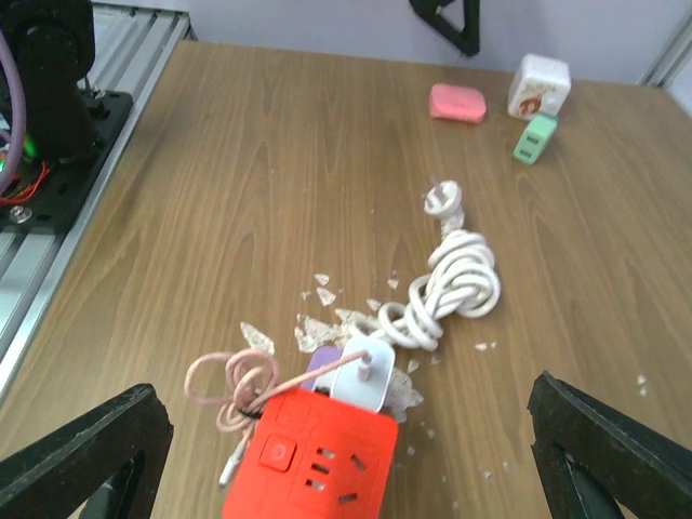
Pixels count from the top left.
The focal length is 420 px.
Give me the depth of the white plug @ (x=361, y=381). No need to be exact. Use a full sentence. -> The picture puts the white plug @ (x=361, y=381) at a depth of 22 cm.
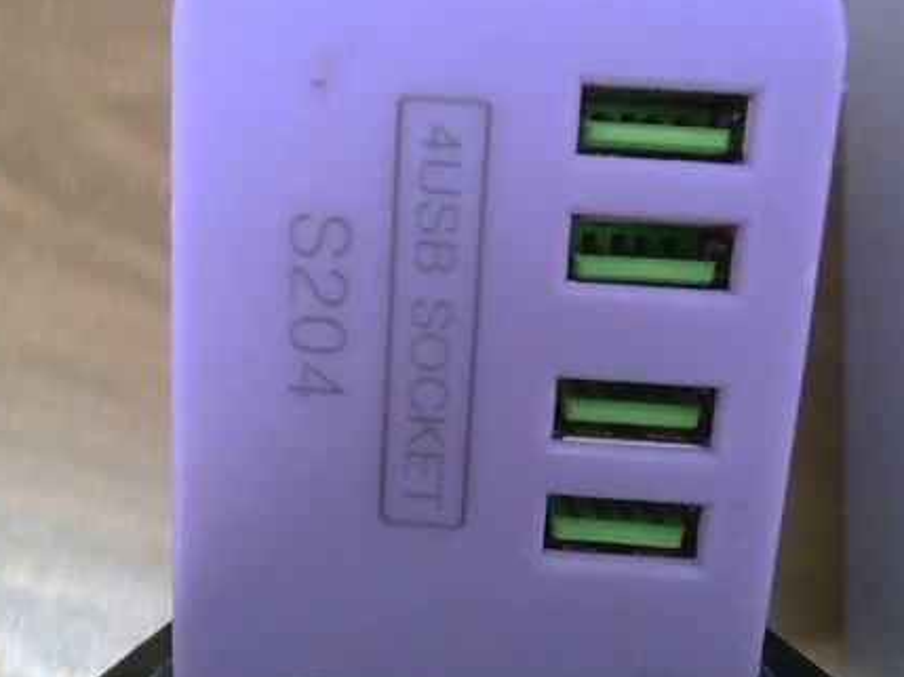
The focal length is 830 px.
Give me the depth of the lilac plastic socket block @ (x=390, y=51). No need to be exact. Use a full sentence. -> The picture puts the lilac plastic socket block at a depth of 6 cm.
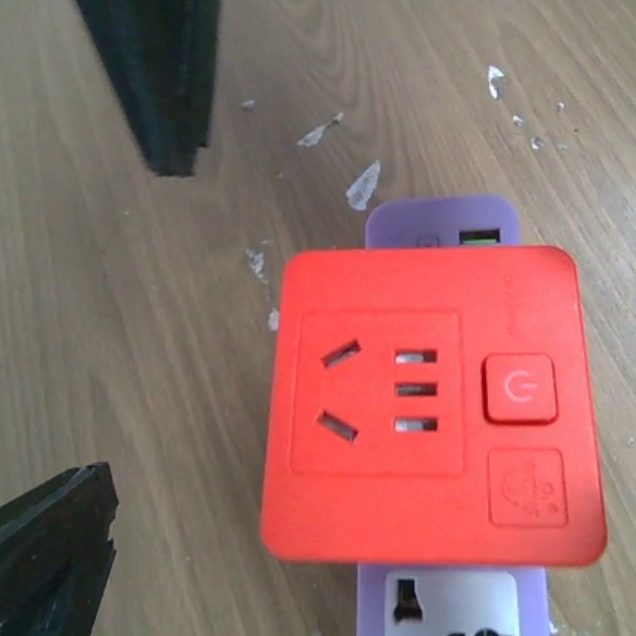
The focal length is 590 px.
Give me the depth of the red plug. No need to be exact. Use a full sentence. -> The picture puts the red plug at a depth of 11 cm.
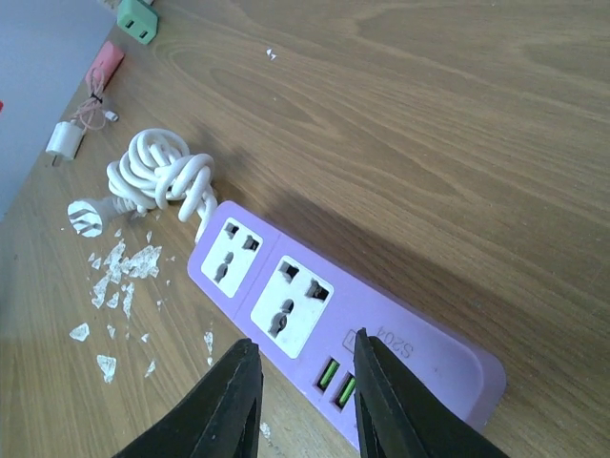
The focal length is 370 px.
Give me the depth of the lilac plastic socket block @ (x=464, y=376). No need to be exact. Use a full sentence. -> The picture puts the lilac plastic socket block at a depth of 11 cm.
